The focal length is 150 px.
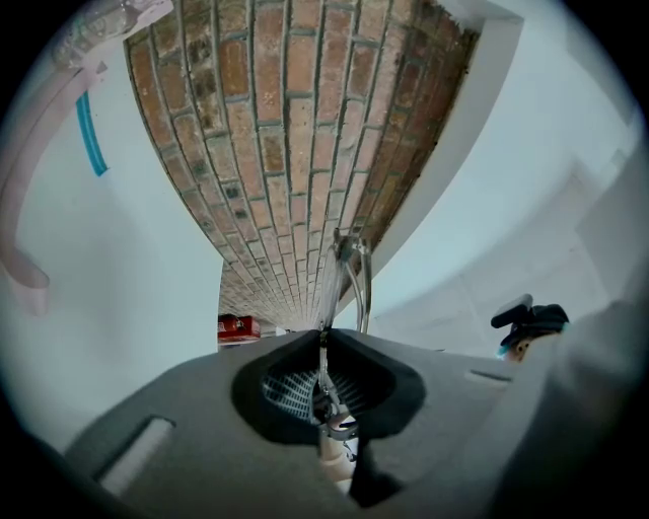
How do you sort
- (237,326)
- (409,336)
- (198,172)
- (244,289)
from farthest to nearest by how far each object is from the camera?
(409,336), (237,326), (244,289), (198,172)

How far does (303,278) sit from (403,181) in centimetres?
73.6

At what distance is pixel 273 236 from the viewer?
21.49 inches

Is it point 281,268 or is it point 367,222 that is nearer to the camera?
point 367,222

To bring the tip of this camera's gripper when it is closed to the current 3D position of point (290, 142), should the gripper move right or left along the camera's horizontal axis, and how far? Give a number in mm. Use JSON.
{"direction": "left", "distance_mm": 84}

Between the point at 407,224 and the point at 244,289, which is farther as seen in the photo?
the point at 244,289

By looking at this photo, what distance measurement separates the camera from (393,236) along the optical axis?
0.60 metres

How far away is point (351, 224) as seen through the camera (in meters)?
0.60

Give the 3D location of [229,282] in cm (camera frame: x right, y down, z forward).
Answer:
(-52.1, 13.3, 75.6)

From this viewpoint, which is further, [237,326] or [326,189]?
[237,326]

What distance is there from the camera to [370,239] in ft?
2.42

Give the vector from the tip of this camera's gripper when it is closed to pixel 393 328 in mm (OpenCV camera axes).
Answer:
(1161, 1148, 2217)

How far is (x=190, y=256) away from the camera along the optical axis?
0.35 metres

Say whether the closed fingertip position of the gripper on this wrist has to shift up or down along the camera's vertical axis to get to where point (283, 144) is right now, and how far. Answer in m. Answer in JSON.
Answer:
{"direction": "up", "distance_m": 0.307}

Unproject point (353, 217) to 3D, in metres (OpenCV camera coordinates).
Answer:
(0.109, -0.155, 0.566)

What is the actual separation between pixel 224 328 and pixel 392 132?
170.3 centimetres

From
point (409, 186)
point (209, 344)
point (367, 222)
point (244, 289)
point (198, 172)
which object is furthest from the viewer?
point (244, 289)

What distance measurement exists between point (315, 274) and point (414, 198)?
26.40 inches

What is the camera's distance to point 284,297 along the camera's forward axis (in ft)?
3.77

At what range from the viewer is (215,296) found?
470 mm

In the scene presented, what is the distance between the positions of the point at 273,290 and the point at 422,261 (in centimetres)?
90.6

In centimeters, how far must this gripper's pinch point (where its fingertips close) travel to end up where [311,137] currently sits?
37.4

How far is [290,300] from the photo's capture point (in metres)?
1.25

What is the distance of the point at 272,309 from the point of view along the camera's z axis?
53.83 inches

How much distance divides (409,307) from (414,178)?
2059 millimetres

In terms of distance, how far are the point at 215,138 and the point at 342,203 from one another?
393 millimetres

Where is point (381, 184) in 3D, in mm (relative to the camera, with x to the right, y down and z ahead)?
(185, -239, 454)
